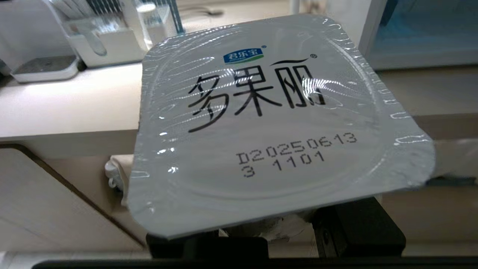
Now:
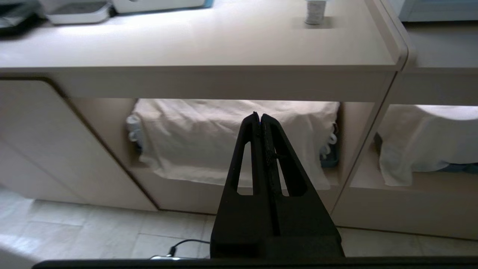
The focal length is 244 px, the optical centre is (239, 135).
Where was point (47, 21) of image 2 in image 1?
[12, 78]
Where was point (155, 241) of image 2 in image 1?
out of view
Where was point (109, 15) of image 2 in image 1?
[79, 70]
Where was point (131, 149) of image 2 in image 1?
[112, 195]
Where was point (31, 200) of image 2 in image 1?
[3, 253]
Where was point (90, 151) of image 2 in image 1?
[67, 203]
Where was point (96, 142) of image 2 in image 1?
[74, 195]
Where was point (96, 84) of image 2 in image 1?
[70, 147]
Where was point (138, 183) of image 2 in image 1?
[120, 226]
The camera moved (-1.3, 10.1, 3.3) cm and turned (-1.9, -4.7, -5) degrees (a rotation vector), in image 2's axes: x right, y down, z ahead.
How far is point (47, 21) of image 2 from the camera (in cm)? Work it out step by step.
In image 1: (12, 78)
Lens distortion: small
Without the rotation = (12, 78) rotated by (1.9, 4.7, 5) degrees = (51, 56)
Disparity in y = 56 − 21 = 35 px
Pixels from centre = 56 − 135 = -79 px
Depth = (focal length × move down − pixels from centre × move ahead) / disparity = (244 × 10.1 − (-79) × 3.3) / 35 = (2464.4 − (-260.7)) / 35 = 2725.1 / 35 = 77.9 cm
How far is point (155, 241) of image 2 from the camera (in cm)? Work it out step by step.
In image 1: out of view, so can't triangulate
Depth by eye ≈ 118.5 cm
